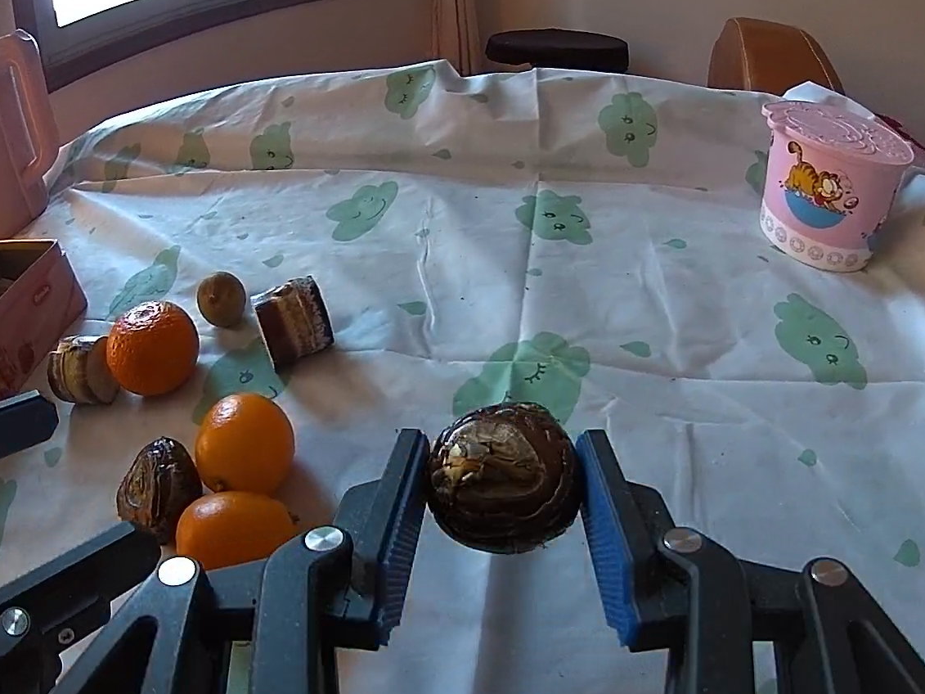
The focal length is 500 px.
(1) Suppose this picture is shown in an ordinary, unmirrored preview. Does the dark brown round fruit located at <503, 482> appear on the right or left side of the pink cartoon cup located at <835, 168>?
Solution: left
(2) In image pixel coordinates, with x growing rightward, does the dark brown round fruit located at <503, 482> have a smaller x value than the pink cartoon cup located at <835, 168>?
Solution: yes
